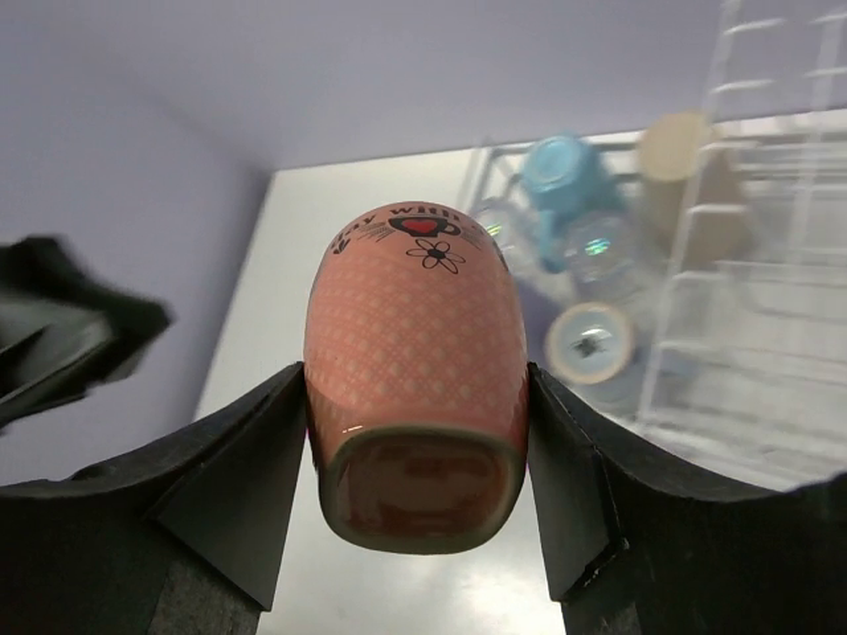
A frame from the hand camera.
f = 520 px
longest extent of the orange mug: 9.7 cm
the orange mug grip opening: 5.5 cm
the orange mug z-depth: 11.7 cm
